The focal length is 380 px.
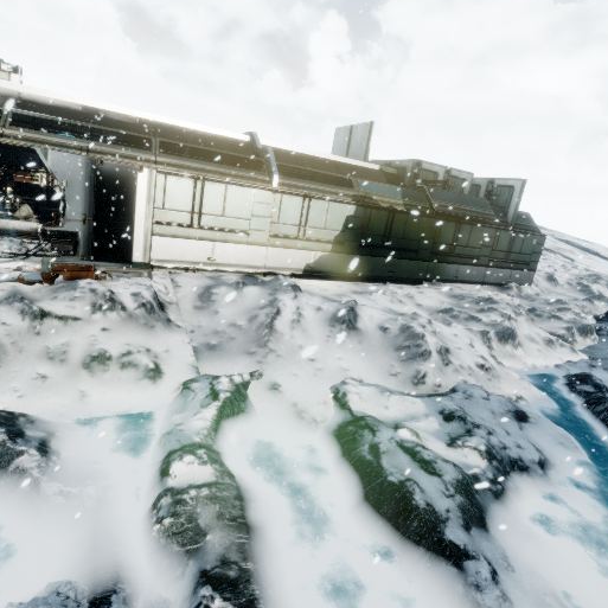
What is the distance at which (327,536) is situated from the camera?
4.79 meters

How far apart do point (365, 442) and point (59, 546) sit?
4007 mm

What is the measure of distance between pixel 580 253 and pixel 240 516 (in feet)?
158

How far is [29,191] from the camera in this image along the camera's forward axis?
15.6m

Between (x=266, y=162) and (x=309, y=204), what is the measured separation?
2.05 meters

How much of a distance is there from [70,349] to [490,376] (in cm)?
904

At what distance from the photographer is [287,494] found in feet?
17.1

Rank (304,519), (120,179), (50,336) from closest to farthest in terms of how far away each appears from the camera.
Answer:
(304,519)
(50,336)
(120,179)

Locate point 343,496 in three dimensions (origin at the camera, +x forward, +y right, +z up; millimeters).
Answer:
(5295, 514, -2580)

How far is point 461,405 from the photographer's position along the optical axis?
25.6 feet

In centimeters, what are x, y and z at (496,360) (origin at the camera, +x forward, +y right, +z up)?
(1012, 491, -143)

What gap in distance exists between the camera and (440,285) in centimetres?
1720

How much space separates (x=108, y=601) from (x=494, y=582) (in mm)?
3823

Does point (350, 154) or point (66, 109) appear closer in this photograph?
point (66, 109)

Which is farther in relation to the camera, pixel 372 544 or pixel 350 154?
pixel 350 154

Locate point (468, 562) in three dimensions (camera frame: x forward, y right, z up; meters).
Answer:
(4.39, 1.78, -2.81)

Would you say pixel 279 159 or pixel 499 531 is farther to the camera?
pixel 279 159

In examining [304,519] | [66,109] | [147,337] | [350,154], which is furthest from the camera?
[350,154]

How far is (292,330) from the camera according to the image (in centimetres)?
889

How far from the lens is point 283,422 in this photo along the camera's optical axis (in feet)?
21.5

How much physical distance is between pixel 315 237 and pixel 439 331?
519 centimetres

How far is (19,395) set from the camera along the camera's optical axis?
559cm

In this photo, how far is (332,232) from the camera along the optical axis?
13.3 m
